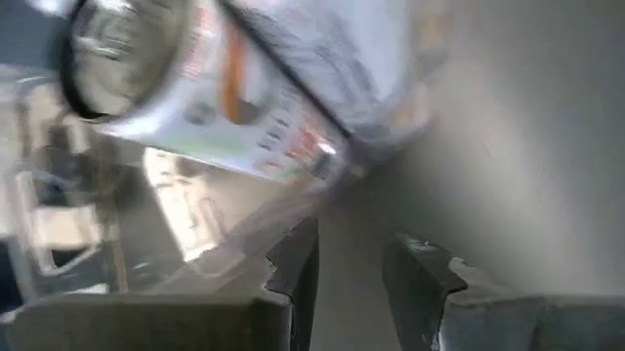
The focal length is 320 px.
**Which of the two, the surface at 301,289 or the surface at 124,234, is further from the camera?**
The surface at 124,234.

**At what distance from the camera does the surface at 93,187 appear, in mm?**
316 millimeters.

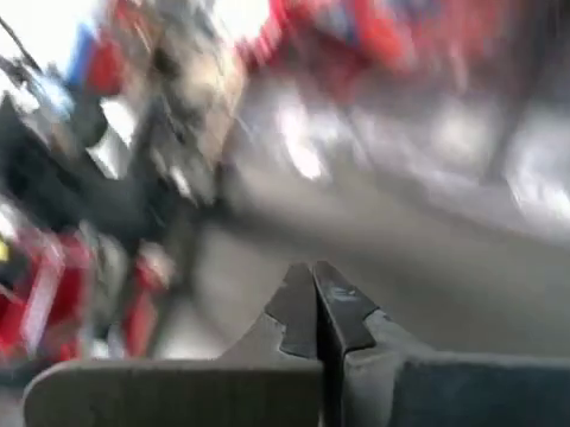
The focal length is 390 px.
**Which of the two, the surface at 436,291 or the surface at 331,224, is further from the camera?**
The surface at 331,224.

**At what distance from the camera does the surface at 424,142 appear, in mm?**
268 millimeters.

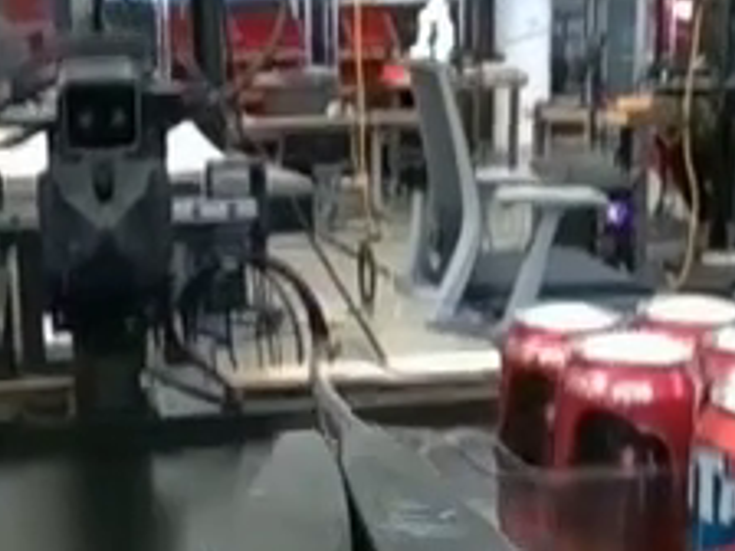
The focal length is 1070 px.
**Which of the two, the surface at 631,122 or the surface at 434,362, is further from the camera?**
The surface at 631,122.

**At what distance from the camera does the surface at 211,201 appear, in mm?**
616 millimeters.

